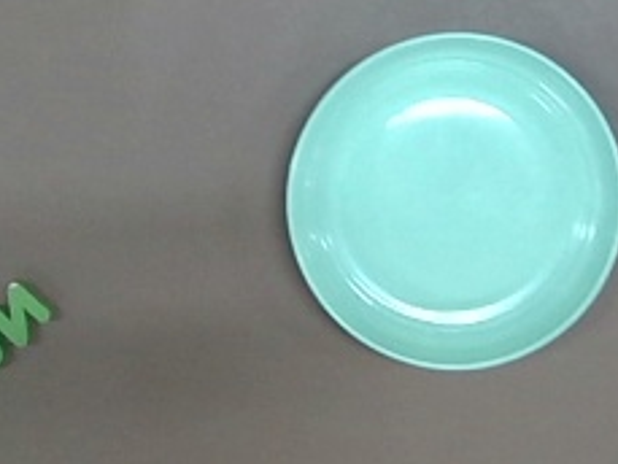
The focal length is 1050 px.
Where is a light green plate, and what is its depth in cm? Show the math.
Location: (457, 187)
Edge pixels: (305, 277), (606, 126)
Span in the image = √((606 − 305)² + (277 − 126)²) = 337 px
Physical span ≈ 19.9 cm
Distance = focal length × physical span ÷ span in the image = 1050 × 19.9 ÷ 337 = 62.0 cm
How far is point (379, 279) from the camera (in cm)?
63.2
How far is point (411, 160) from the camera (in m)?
0.631
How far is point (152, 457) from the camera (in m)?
0.640
